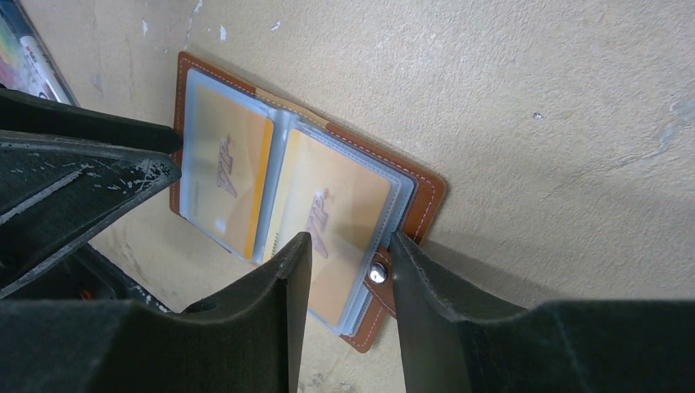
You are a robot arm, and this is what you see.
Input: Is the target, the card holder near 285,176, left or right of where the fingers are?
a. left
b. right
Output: a
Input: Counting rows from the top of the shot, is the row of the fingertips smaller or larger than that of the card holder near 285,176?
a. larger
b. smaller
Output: a
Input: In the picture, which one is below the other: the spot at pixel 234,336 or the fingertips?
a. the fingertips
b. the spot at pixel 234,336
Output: b
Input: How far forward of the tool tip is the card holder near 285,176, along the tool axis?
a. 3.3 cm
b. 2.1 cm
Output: a
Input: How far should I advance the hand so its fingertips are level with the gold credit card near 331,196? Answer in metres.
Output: 0.018 m
